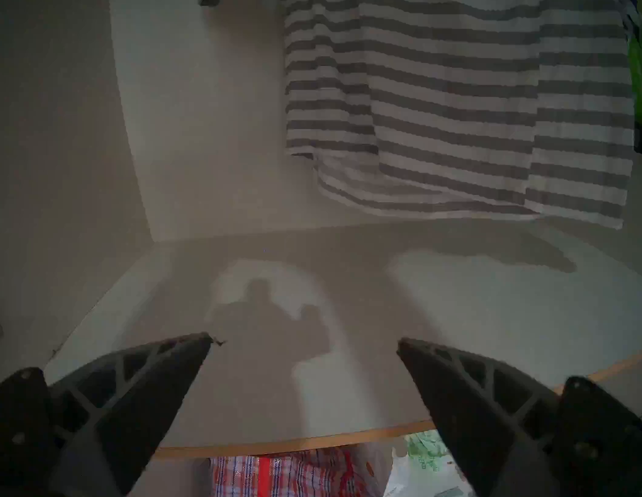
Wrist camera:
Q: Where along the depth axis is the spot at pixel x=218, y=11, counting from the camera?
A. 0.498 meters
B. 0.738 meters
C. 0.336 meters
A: A
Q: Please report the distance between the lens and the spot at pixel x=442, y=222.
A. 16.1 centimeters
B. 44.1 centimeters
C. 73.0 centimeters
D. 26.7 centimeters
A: C
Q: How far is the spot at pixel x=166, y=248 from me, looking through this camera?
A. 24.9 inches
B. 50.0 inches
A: A
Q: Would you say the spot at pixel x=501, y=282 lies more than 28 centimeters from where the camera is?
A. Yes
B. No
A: A
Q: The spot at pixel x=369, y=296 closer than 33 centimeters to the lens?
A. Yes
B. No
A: B
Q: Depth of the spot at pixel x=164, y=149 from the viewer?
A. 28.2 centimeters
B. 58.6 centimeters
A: B
